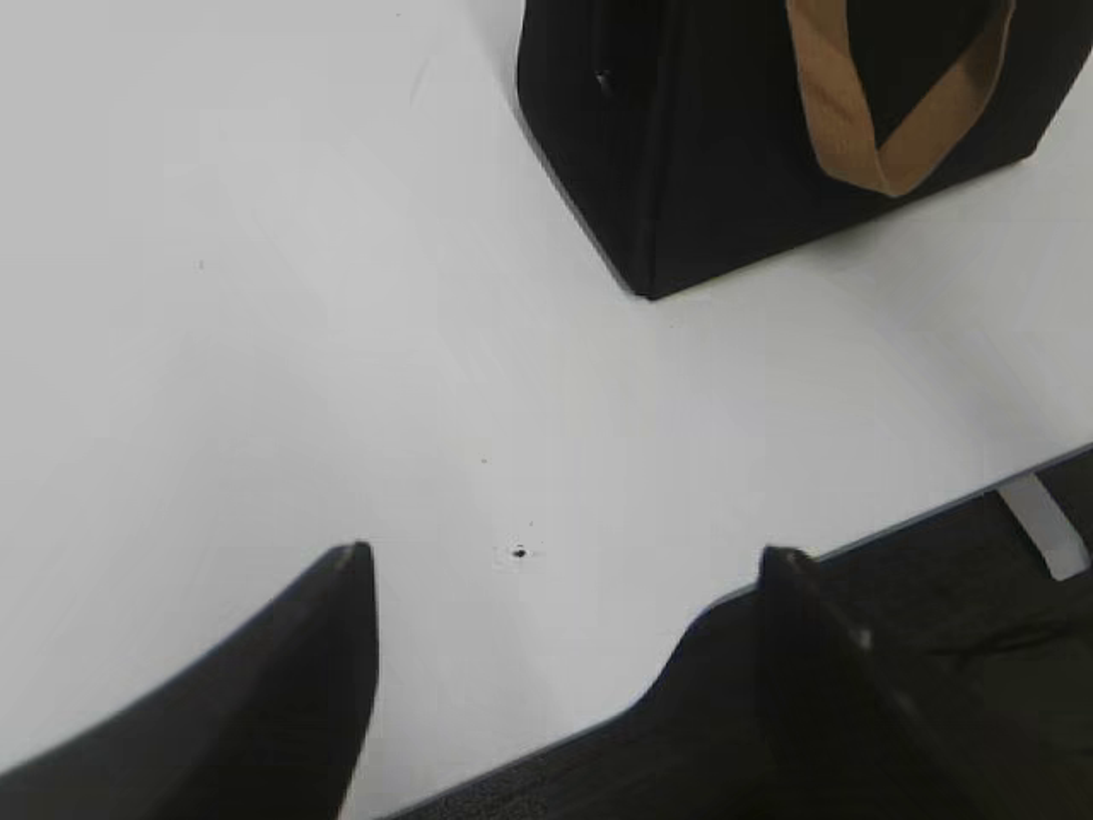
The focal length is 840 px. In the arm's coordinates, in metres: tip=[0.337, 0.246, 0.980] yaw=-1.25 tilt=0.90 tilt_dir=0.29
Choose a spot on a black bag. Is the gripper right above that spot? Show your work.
Black bag: pixel (718, 154)
Where the gripper would land: (533, 785)
Gap right in the picture ≈ 0.073 m
Gap up in the picture ≈ 0.237 m
Picture right, in the arm's axes = (cos(yaw), sin(yaw)) = (cos(-1.25), sin(-1.25)) = (0.315, -0.949)
Picture up, in the arm's axes = (-sin(yaw), cos(yaw)) = (0.949, 0.315)
Move = gap right × picture right + gap up × picture up = 0.073 × (0.315, -0.949) + 0.237 × (0.949, 0.315) = (0.248, 0.005) m
New position = tip + move = (0.337, 0.246) + (0.248, 0.005) = (0.585, 0.251) m
Distance to move = √(0.248² + 0.005²) = 0.248 m
Lined up (within 0.02 m)? 0.248 ≥ 0.02, so no
